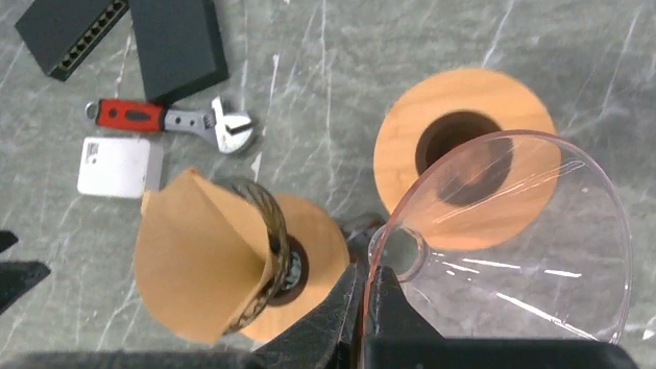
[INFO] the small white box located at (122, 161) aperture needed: 2.7 inches
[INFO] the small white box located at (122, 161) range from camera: 20.8 inches
